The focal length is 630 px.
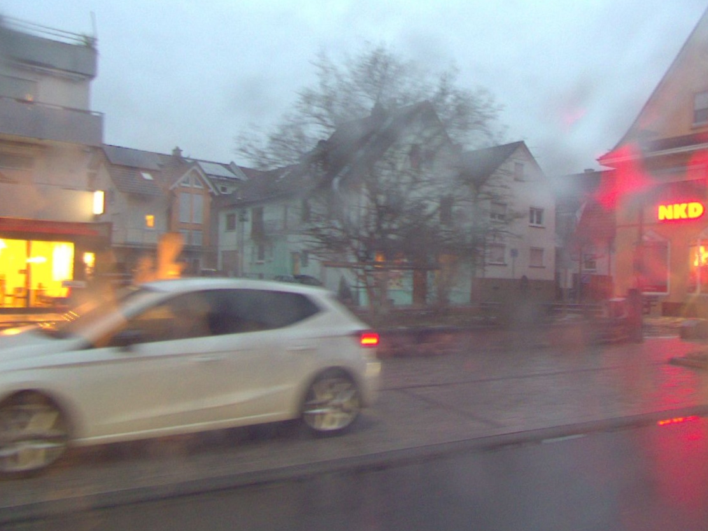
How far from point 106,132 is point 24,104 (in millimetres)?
2793

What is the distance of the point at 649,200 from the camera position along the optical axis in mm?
28868

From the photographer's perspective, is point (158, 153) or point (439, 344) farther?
point (158, 153)

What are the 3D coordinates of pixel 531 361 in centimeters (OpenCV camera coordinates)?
(294, 153, 1024)

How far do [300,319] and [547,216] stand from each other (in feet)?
126

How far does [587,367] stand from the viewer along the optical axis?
9.72 meters

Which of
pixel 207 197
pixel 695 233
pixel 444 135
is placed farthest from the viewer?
pixel 207 197

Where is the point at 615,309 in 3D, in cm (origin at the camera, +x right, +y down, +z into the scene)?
(623, 100, 1473)

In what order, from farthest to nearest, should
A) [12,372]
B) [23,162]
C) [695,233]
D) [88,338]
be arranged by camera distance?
[695,233], [23,162], [88,338], [12,372]

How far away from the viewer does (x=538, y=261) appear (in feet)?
135

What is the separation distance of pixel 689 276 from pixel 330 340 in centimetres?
2633

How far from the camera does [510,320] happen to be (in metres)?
12.7

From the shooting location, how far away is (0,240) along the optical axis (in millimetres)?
28286

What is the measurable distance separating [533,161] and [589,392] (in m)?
34.5

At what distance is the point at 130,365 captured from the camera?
5.05m

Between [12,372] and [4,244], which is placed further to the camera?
[4,244]

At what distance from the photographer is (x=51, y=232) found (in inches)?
964

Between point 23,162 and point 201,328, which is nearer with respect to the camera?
point 201,328

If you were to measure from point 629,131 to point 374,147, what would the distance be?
599 cm

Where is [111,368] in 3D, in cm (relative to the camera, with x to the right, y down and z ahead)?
(-190, 78, 499)

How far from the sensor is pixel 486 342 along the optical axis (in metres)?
12.1

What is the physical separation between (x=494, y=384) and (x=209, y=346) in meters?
4.52

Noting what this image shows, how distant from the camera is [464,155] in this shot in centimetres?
1303
